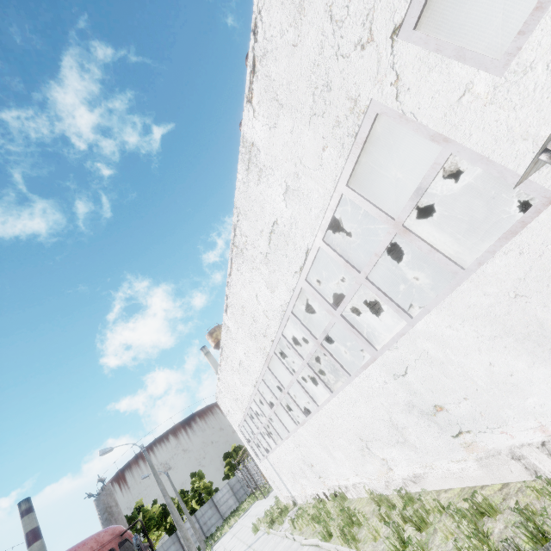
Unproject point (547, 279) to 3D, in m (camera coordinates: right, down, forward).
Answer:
(3.12, 0.04, 3.16)

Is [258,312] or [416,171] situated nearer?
[258,312]

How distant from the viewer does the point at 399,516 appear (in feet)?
19.5

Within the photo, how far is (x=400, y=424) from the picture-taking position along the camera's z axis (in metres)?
6.04

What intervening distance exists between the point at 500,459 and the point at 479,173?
1918 centimetres

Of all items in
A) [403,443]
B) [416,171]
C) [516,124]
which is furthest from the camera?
[416,171]

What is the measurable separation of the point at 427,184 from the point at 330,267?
1014cm

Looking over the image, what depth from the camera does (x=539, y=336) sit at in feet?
11.3

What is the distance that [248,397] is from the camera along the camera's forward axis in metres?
14.0

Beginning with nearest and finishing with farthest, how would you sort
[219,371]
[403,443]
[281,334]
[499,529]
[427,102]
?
[427,102] → [499,529] → [403,443] → [281,334] → [219,371]

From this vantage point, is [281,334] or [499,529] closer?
[499,529]

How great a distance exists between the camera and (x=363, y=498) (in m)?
8.70

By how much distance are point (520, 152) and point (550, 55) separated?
82cm

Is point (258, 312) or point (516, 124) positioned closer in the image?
point (516, 124)

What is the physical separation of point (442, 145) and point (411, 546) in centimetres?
695

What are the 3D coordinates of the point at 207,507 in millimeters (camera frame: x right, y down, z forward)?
(-10225, 34661, 41156)

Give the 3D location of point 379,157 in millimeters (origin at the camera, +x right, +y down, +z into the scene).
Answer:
(3477, -3939, 9234)

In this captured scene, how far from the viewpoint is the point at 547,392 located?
3.62 meters

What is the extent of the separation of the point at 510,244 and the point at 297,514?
45.3 feet

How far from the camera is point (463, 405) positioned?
466cm

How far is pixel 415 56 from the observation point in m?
3.27

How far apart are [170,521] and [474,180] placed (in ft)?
197

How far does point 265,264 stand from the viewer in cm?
766
